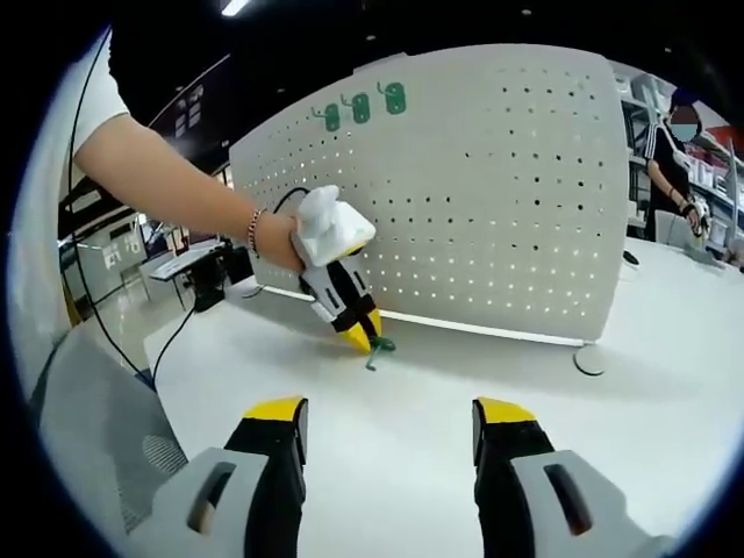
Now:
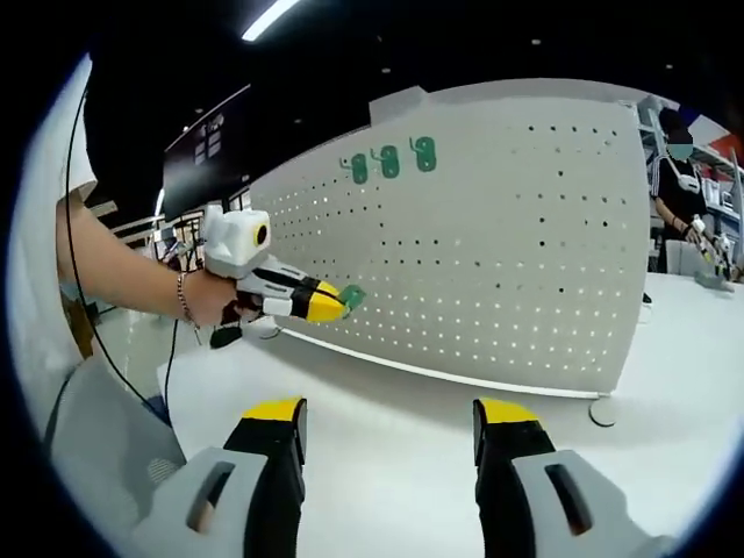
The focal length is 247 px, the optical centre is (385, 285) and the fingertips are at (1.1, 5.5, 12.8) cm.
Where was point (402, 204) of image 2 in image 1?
[375, 148]
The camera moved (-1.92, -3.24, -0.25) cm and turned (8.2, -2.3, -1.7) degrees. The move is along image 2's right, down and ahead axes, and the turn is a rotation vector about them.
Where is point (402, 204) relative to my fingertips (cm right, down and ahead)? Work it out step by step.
Same point in image 1: (375, 148)
Lens distortion: too large to triangulate
Depth ≈ 30.5 cm
Right of the camera ≈ 2.2 cm
Down from the camera ≈ -10.6 cm
Offset = (right, down, depth) − fingertips = (2.2, -10.6, 30.5) − (1.1, 5.5, 12.8) = (1.1, -16.1, 17.7) cm
Between the fingers? no
